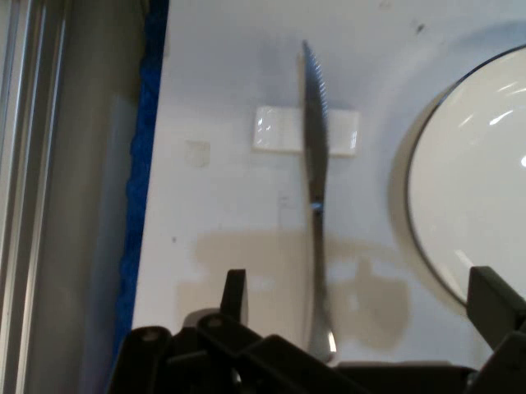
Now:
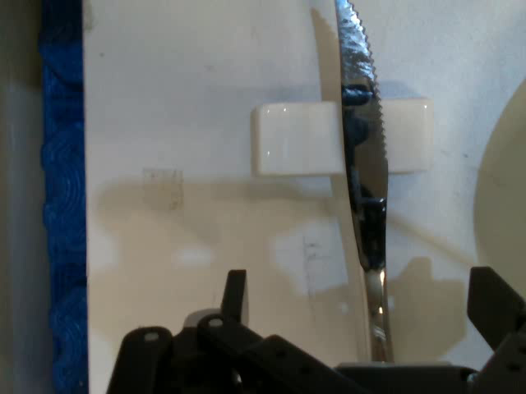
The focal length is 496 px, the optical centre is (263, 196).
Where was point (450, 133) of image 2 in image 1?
[375, 135]
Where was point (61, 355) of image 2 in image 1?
[124, 294]
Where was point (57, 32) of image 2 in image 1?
[154, 60]
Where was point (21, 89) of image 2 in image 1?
[124, 99]
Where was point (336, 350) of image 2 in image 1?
[291, 268]
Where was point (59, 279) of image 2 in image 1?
[131, 239]
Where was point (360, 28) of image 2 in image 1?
[321, 66]
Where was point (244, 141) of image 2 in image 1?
[249, 129]
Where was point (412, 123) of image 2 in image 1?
[345, 124]
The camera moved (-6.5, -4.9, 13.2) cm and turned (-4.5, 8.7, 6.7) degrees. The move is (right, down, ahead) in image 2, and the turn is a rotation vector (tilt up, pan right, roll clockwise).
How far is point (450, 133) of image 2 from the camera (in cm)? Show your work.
In image 1: (375, 135)
Lens distortion: small
Corrected for the turn = (375, 135) rotated by (4.5, -8.7, -6.7) degrees = (289, 88)
Disparity in x = 289 − 450 = -161 px
Pixels from centre = 289 − 263 = 26 px
Depth = (focal length × move right − pixels from centre × move ahead) ÷ disparity = (496 × (-6.5) − 26 × 13.2) ÷ (-161) = (-3224 − 343.2) ÷ (-161) = -3567.2 ÷ (-161) = 22.2 cm
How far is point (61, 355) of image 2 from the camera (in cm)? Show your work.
In image 1: (124, 294)
Lens distortion: small
Corrected for the turn = (124, 294) rotated by (4.5, -8.7, -6.7) degrees = (52, 279)
Disparity in y = 279 − 355 = -76 px
Pixels from centre = 279 − 196 = 83 px
Depth = (focal length × move down − pixels from centre × move ahead) ÷ disparity = (496 × (-4.9) − 83 × 13.2) ÷ (-76) = (-2430.4 − 1095.6) ÷ (-76) = -3526 ÷ (-76) = 46.4 cm
